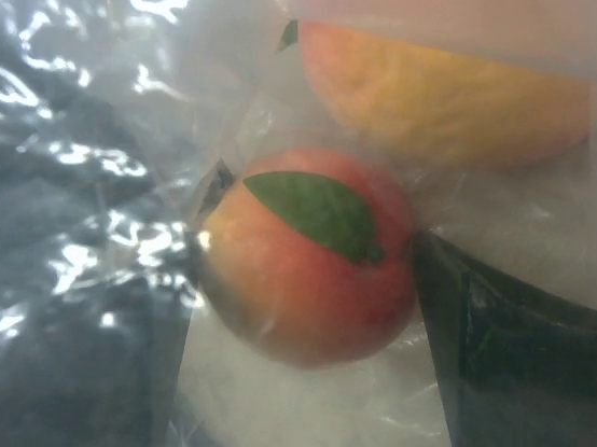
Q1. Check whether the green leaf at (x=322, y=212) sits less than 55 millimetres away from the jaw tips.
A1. yes

